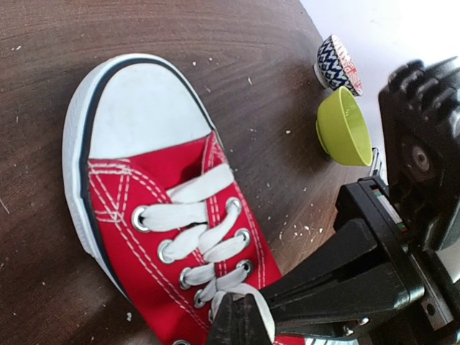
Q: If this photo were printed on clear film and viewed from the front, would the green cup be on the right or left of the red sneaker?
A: right
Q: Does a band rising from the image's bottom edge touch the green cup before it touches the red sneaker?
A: no
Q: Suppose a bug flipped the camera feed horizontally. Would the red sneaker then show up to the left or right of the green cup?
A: right
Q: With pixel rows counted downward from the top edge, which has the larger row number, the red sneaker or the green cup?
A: the red sneaker
